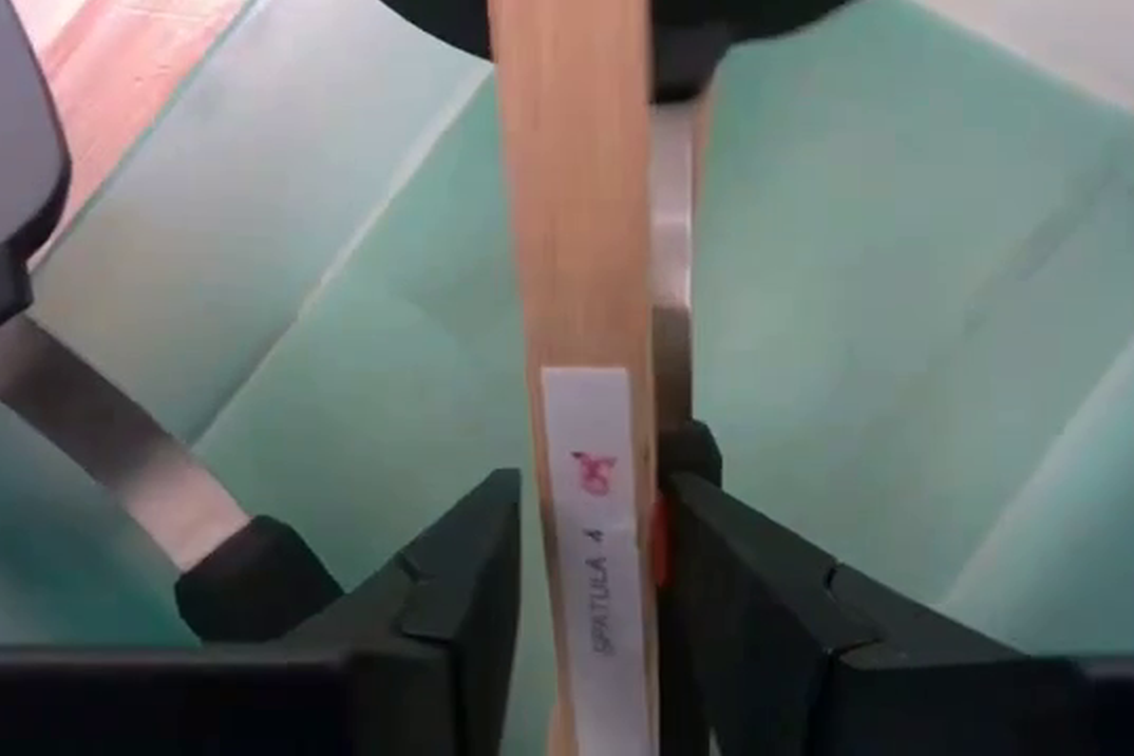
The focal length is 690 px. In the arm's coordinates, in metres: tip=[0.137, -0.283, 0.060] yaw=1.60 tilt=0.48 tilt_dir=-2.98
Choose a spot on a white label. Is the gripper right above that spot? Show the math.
White label: at (588, 393)
Where the gripper would land: (591, 500)
Error right in the image ≈ -0.001 m
Error up in the image ≈ 0.015 m
Image right, in the arm's axes = (cos(yaw), sin(yaw)) = (cos(1.60), sin(1.60)) = (-0.029, 1.000)
Image up, in the arm's axes = (-sin(yaw), cos(yaw)) = (-1.000, -0.029)
Move = error right × image right + error up × image up = -0.001 × (-0.029, 1.000) + 0.015 × (-1.000, -0.029) = (-0.015, -0.001) m
Goal = tip + move = (0.137, -0.283) + (-0.015, -0.001) = (0.122, -0.284) m
Length of the move = √((-0.015)² + (-0.001)²) = 0.015 m
Lined up (within 0.02 m)? 0.015 < 0.02, so yes
